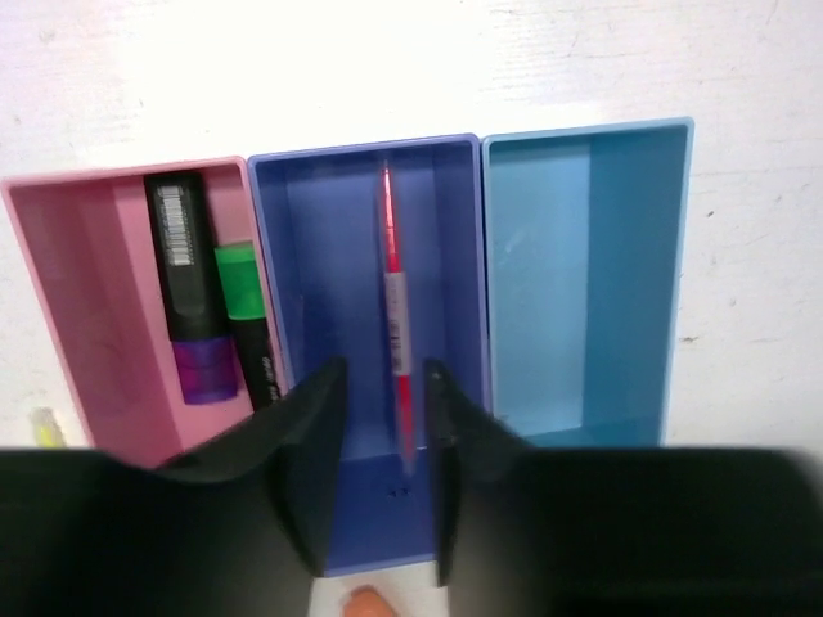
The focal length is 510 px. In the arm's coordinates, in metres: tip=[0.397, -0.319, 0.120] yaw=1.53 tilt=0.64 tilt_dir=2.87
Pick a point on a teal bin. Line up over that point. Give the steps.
Teal bin: pixel (566, 257)
Spot straight below the gripper: (358, 293)
Error right in the image ≈ 0.104 m
Error up in the image ≈ 0.016 m
Image right, in the arm's axes = (cos(yaw), sin(yaw)) = (cos(1.53), sin(1.53)) = (0.041, 0.999)
Image up, in the arm's axes = (-sin(yaw), cos(yaw)) = (-0.999, 0.041)
Move = error right * image right + error up * image up = 0.104 * (0.041, 0.999) + 0.016 * (-0.999, 0.041) = (-0.012, 0.105) m
New position = tip + move = (0.397, -0.319) + (-0.012, 0.105) = (0.385, -0.214) m
Distance to move = sqrt((-0.012)^2 + 0.105^2) = 0.106 m
Lined up before moving (within 0.02 m)? 0.106 >= 0.02, so no
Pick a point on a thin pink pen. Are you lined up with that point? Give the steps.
Thin pink pen: pixel (392, 284)
Spot straight below the gripper: (358, 293)
Error right in the image ≈ 0.015 m
Error up in the image ≈ 0.008 m
Image right, in the arm's axes = (cos(yaw), sin(yaw)) = (cos(1.53), sin(1.53)) = (0.041, 0.999)
Image up, in the arm's axes = (-sin(yaw), cos(yaw)) = (-0.999, 0.041)
Move = error right * image right + error up * image up = 0.015 * (0.041, 0.999) + 0.008 * (-0.999, 0.041) = (-0.007, 0.015) m
New position = tip + move = (0.397, -0.319) + (-0.007, 0.015) = (0.390, -0.304) m
Distance to move = sqrt((-0.007)^2 + 0.015^2) = 0.017 m
Lined up (within 0.02 m)? 0.017 < 0.02, so yes
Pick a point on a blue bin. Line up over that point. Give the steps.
Blue bin: pixel (315, 257)
Spot straight below the gripper: (358, 293)
Error right in the image ≈ -0.020 m
Error up in the image ≈ 0.018 m
Image right, in the arm's axes = (cos(yaw), sin(yaw)) = (cos(1.53), sin(1.53)) = (0.041, 0.999)
Image up, in the arm's axes = (-sin(yaw), cos(yaw)) = (-0.999, 0.041)
Move = error right * image right + error up * image up = -0.020 * (0.041, 0.999) + 0.018 * (-0.999, 0.041) = (-0.019, -0.019) m
New position = tip + move = (0.397, -0.319) + (-0.019, -0.019) = (0.378, -0.338) m
Distance to move = sqrt((-0.019)^2 + (-0.019)^2) = 0.027 m
Lined up before moving (within 0.02 m)? 0.027 >= 0.02, so no
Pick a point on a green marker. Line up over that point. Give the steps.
Green marker: pixel (242, 289)
Spot straight below the gripper: (358, 293)
Error right in the image ≈ -0.051 m
Error up in the image ≈ 0.007 m
Image right, in the arm's axes = (cos(yaw), sin(yaw)) = (cos(1.53), sin(1.53)) = (0.041, 0.999)
Image up, in the arm's axes = (-sin(yaw), cos(yaw)) = (-0.999, 0.041)
Move = error right * image right + error up * image up = -0.051 * (0.041, 0.999) + 0.007 * (-0.999, 0.041) = (-0.009, -0.051) m
New position = tip + move = (0.397, -0.319) + (-0.009, -0.051) = (0.388, -0.370) m
Distance to move = sqrt((-0.009)^2 + (-0.051)^2) = 0.052 m
Lined up before moving (within 0.02 m)? 0.052 >= 0.02, so no
